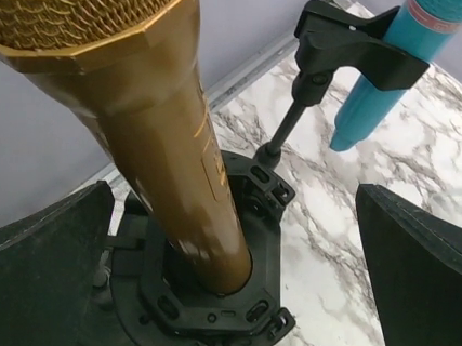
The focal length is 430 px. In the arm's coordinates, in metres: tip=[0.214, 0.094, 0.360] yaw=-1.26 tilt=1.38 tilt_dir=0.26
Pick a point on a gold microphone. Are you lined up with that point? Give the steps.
Gold microphone: pixel (113, 40)
Going straight down, the gripper lands at: (227, 211)
Gap right in the image ~ -0.039 m
Gap up in the image ~ -0.002 m
Image right, in the arm's axes = (cos(yaw), sin(yaw)) = (cos(-1.26), sin(-1.26)) = (0.306, -0.952)
Image up, in the arm's axes = (-sin(yaw), cos(yaw)) = (0.952, 0.306)
Move = gap right * image right + gap up * image up = -0.039 * (0.306, -0.952) + (-0.002) * (0.952, 0.306) = (-0.014, 0.037) m
New position = tip + move = (0.214, 0.094) + (-0.014, 0.037) = (0.200, 0.131) m
Length of the move = sqrt((-0.014)**2 + 0.037**2) = 0.040 m
Lined up (within 0.02 m)? 0.040 >= 0.02, so no
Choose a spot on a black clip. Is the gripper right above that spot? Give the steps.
Black clip: pixel (350, 52)
Going straight down, the gripper lands at: (227, 211)
Gap right in the image ~ 0.076 m
Gap up in the image ~ 0.115 m
Image right, in the arm's axes = (cos(yaw), sin(yaw)) = (cos(-1.26), sin(-1.26)) = (0.306, -0.952)
Image up, in the arm's axes = (-sin(yaw), cos(yaw)) = (0.952, 0.306)
Move = gap right * image right + gap up * image up = 0.076 * (0.306, -0.952) + 0.115 * (0.952, 0.306) = (0.133, -0.037) m
New position = tip + move = (0.214, 0.094) + (0.133, -0.037) = (0.347, 0.057) m
Length of the move = sqrt(0.133**2 + (-0.037)**2) = 0.138 m
Lined up (within 0.02 m)? 0.138 >= 0.02, so no
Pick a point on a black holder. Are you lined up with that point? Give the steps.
Black holder: pixel (214, 311)
Going straight down, the gripper lands at: (227, 211)
Gap right in the image ~ 0.002 m
Gap up in the image ~ -0.032 m
Image right, in the arm's axes = (cos(yaw), sin(yaw)) = (cos(-1.26), sin(-1.26)) = (0.306, -0.952)
Image up, in the arm's axes = (-sin(yaw), cos(yaw)) = (0.952, 0.306)
Move = gap right * image right + gap up * image up = 0.002 * (0.306, -0.952) + (-0.032) * (0.952, 0.306) = (-0.030, -0.012) m
New position = tip + move = (0.214, 0.094) + (-0.030, -0.012) = (0.184, 0.082) m
Length of the move = sqrt((-0.030)**2 + (-0.012)**2) = 0.032 m
Lined up (within 0.02 m)? 0.032 >= 0.02, so no
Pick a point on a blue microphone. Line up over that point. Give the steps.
Blue microphone: pixel (447, 8)
Going straight down, the gripper lands at: (227, 211)
Gap right in the image ~ 0.106 m
Gap up in the image ~ 0.108 m
Image right, in the arm's axes = (cos(yaw), sin(yaw)) = (cos(-1.26), sin(-1.26)) = (0.306, -0.952)
Image up, in the arm's axes = (-sin(yaw), cos(yaw)) = (0.952, 0.306)
Move = gap right * image right + gap up * image up = 0.106 * (0.306, -0.952) + 0.108 * (0.952, 0.306) = (0.135, -0.068) m
New position = tip + move = (0.214, 0.094) + (0.135, -0.068) = (0.349, 0.026) m
Length of the move = sqrt(0.135**2 + (-0.068)**2) = 0.151 m
Already lined up (within 0.02 m)? 0.151 >= 0.02, so no
